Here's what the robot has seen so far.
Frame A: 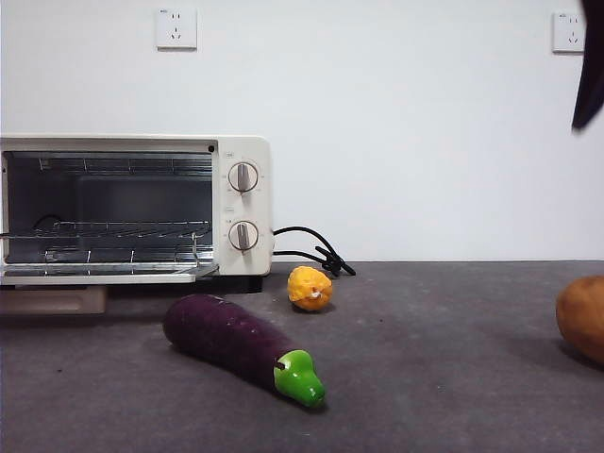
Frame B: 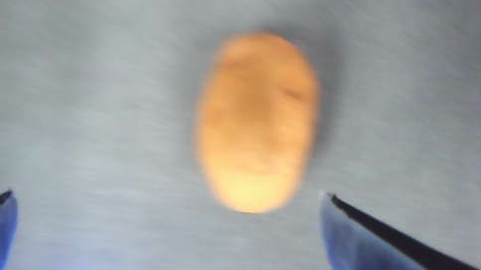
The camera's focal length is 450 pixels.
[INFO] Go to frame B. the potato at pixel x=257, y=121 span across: 0.06 m
